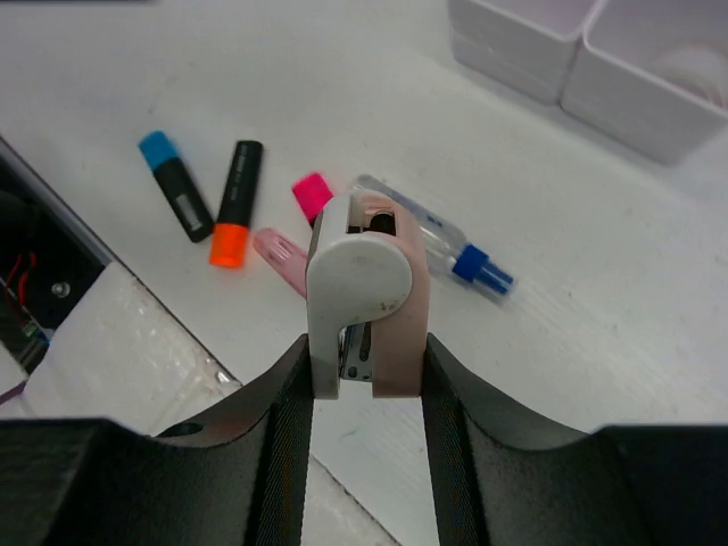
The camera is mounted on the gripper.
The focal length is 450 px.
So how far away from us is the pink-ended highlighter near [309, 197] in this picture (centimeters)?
33 centimetres

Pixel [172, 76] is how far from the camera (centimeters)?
40 centimetres

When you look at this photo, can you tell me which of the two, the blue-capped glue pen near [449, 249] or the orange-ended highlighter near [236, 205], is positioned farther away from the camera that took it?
the orange-ended highlighter

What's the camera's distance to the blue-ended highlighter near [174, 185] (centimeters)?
36 centimetres

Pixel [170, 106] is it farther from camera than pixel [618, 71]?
yep

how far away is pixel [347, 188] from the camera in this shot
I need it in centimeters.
35 centimetres

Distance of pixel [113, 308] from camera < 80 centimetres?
yep

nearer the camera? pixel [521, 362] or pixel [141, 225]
pixel [521, 362]

